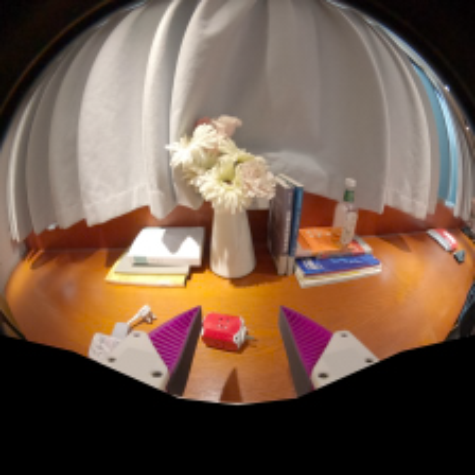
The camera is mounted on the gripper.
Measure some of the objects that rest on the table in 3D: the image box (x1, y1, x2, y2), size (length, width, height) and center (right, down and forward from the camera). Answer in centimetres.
red cylindrical object: [201, 312, 246, 352]; [7.4, 5.0, 5.5]; [-2.1, 17.8, 30.4] cm

